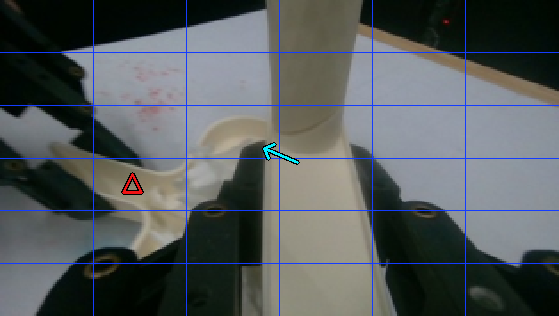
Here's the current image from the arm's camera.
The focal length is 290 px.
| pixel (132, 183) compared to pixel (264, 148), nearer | pixel (264, 148) |
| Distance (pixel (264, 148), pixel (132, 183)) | 4.3 inches |
